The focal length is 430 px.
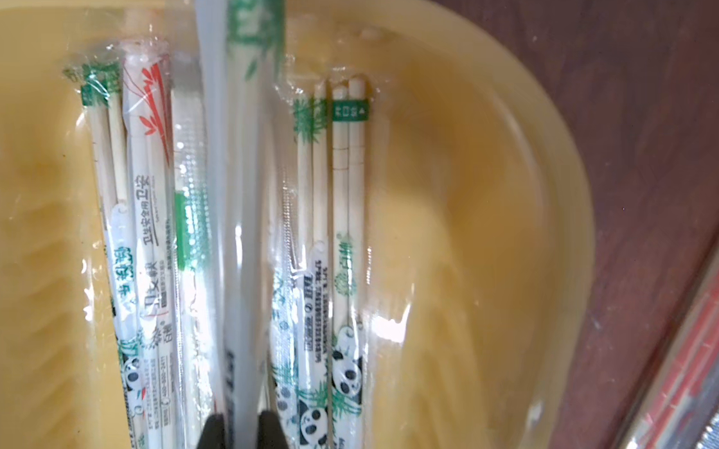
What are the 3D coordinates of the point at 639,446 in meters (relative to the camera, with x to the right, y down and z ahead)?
(0.088, 0.067, 0.175)

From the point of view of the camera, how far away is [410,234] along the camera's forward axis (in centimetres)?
15.0

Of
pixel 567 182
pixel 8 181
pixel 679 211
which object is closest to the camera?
pixel 567 182

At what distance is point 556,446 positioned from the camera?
17.6cm

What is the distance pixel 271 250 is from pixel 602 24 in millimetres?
112

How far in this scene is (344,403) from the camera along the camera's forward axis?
0.162 metres

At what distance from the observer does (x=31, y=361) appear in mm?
144

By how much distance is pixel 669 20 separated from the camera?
138 millimetres

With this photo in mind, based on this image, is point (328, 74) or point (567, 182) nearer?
point (567, 182)

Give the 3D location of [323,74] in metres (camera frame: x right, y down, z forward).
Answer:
(-0.012, -0.043, 0.132)

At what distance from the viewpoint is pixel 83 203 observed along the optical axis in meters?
0.149

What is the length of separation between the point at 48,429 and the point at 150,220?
0.100 metres

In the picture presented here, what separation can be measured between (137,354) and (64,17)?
117 millimetres

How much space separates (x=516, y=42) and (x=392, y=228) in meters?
0.062

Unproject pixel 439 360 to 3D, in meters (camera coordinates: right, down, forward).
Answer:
(0.024, 0.041, 0.157)

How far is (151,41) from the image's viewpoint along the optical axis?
0.381ft

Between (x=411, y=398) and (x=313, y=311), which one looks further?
(x=411, y=398)

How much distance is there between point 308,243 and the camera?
14.1cm

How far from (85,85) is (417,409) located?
15.5 cm

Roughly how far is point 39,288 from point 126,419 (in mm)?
71

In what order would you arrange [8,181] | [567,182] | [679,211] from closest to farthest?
1. [567,182]
2. [8,181]
3. [679,211]

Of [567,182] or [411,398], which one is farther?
[411,398]

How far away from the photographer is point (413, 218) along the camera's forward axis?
0.148 meters
